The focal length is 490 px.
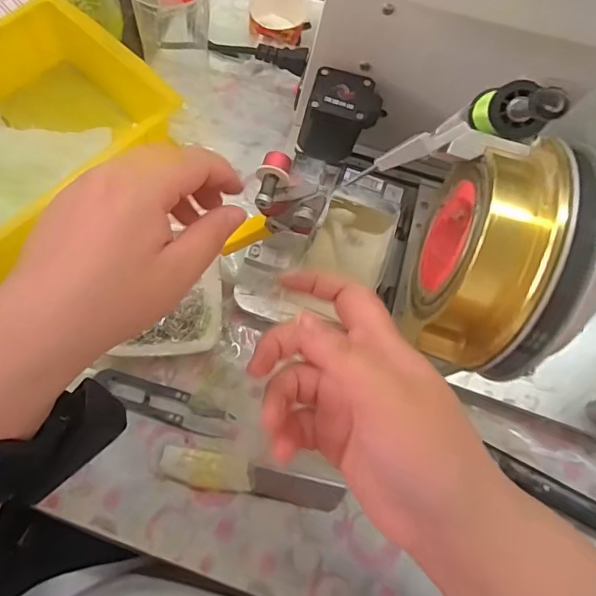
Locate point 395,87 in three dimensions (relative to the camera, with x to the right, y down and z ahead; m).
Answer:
(0.071, -0.158, 0.365)

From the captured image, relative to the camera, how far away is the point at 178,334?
36.5 cm

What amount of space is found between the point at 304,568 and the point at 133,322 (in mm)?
222

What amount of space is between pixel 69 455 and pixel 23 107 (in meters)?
0.340

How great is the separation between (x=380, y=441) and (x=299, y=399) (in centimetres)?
6.7

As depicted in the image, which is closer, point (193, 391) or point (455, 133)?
point (455, 133)

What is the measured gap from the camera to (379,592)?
0.360 meters

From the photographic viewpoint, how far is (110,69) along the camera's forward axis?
0.381 meters

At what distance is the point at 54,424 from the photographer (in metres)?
0.252

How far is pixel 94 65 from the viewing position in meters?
0.396

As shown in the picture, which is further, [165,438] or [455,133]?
[165,438]

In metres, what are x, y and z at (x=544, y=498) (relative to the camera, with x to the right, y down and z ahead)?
(0.154, 0.124, 0.384)

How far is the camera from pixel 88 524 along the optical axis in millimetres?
332

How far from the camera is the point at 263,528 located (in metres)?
0.354

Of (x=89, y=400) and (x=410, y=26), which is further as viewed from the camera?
(x=410, y=26)

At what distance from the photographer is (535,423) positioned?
1.307 ft

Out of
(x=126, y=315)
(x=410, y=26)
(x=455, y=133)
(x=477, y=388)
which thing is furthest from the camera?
(x=477, y=388)

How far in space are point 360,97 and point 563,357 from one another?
0.235m

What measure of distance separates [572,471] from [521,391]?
0.062 metres

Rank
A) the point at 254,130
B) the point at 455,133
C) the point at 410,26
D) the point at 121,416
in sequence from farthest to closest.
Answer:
the point at 254,130, the point at 410,26, the point at 121,416, the point at 455,133

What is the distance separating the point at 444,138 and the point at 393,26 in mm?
116

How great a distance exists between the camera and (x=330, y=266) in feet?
1.264

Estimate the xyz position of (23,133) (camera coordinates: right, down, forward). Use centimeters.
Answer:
(-23.9, -14.2, 37.9)
